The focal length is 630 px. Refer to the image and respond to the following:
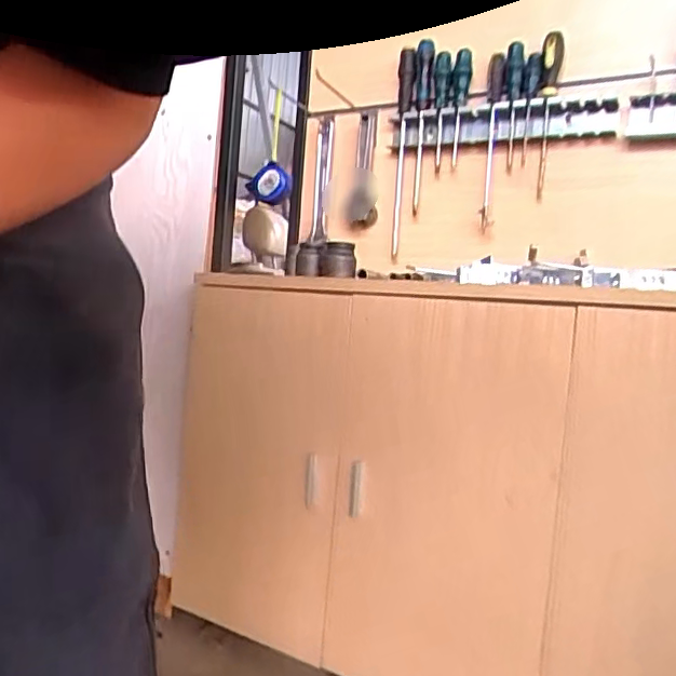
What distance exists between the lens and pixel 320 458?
86.2 centimetres

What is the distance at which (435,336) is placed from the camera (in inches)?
31.11

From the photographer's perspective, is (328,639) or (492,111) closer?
(328,639)

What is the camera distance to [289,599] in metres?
0.877

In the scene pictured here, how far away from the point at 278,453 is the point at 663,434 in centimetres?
49.2

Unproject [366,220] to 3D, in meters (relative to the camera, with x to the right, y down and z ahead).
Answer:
(0.051, -0.209, 1.123)

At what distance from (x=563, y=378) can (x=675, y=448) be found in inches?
5.53

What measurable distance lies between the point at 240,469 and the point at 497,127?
66.2cm

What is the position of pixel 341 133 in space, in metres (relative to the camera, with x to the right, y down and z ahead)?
(0.007, -0.371, 1.145)

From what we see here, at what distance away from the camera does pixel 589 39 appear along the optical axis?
0.924 meters

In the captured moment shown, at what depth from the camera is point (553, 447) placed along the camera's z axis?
0.704 m

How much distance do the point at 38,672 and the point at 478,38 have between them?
1019mm

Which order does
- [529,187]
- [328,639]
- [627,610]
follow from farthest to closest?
[529,187], [328,639], [627,610]

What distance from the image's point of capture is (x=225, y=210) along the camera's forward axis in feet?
3.394

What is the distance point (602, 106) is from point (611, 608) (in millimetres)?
690

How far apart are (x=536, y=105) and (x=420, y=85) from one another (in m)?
0.205

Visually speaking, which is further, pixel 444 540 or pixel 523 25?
pixel 523 25

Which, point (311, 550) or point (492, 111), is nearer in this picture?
point (311, 550)

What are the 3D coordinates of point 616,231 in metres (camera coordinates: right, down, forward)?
(0.402, -0.154, 0.912)

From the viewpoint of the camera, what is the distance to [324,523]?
0.858m

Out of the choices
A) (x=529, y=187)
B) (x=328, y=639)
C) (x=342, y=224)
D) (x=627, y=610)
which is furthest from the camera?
(x=342, y=224)

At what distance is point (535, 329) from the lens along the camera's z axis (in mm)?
718

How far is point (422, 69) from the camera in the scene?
3.485 ft
